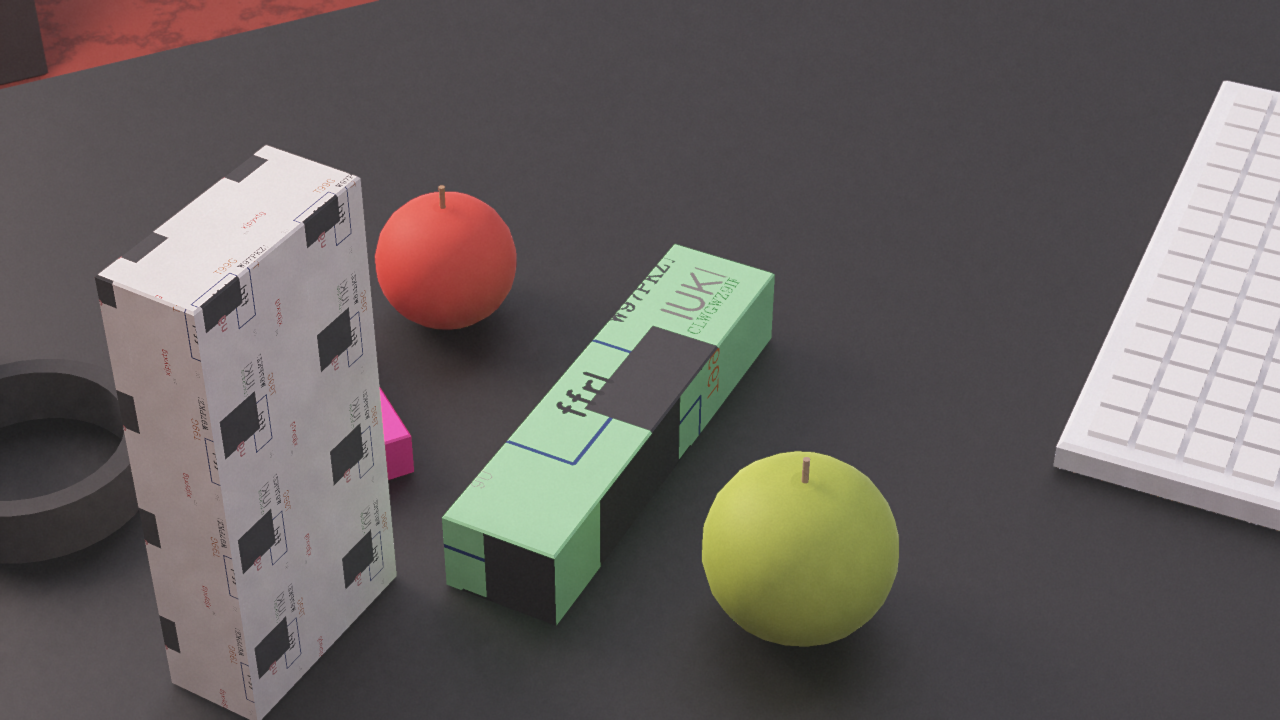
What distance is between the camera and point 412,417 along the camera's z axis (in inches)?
34.43

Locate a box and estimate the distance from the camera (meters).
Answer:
(254, 424), 0.682 meters

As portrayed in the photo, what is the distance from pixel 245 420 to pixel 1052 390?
1.196 ft

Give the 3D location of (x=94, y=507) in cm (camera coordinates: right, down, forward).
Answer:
(-20.5, 5.5, 80.7)

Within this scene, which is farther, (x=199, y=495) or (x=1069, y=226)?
(x=1069, y=226)

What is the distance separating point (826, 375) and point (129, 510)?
0.944 feet

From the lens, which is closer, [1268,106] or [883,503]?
[883,503]

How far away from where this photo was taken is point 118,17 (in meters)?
2.426

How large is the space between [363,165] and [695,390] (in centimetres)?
25.3

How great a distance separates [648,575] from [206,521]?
18.4 cm

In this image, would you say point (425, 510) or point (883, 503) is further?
point (425, 510)

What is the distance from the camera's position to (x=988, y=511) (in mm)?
833

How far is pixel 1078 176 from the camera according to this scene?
1.014 m

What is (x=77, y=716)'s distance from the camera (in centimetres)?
74.8

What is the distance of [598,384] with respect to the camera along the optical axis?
2.743 ft

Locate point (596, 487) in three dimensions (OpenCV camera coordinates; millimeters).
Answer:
(-16, 47, 790)

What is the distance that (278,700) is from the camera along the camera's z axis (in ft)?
2.470

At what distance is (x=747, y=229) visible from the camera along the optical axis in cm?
97.9
